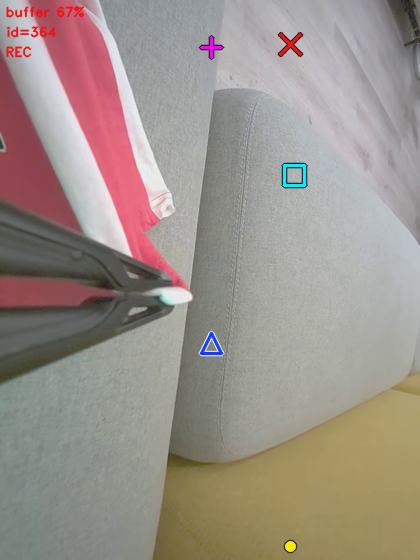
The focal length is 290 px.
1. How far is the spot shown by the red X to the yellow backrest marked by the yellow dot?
142.0 cm
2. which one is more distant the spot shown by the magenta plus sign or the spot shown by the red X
the spot shown by the red X
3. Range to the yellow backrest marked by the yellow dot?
30.9 cm
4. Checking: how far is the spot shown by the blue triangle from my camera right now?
38.7 cm
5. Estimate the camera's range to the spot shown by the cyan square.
43.0 cm
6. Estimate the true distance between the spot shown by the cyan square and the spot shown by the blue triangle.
26.5 cm
